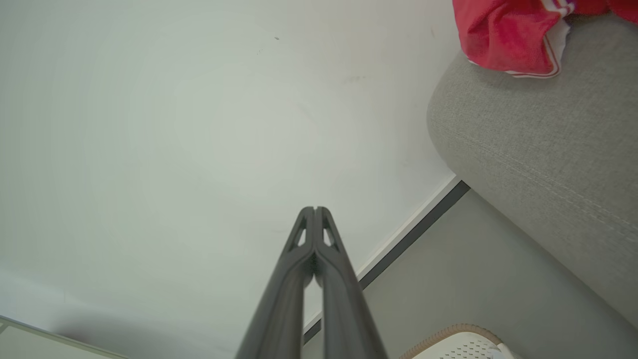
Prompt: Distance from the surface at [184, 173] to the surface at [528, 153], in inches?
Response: ~25.0in

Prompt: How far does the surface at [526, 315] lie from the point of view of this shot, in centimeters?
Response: 41.2cm from the camera.

